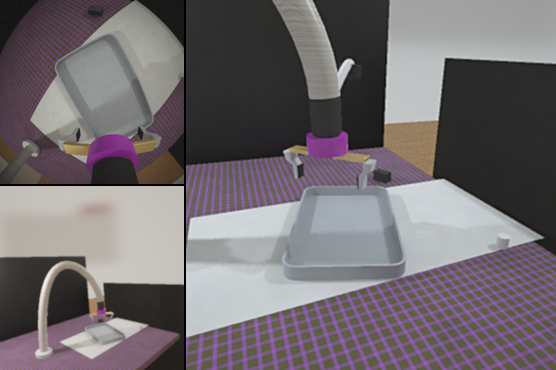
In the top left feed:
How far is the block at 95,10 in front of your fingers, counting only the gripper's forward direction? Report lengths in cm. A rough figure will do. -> 9 centimetres
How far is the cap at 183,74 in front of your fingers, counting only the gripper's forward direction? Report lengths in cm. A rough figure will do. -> 10 centimetres
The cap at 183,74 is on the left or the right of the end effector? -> right
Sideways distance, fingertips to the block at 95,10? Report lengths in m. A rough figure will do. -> left 0.03 metres
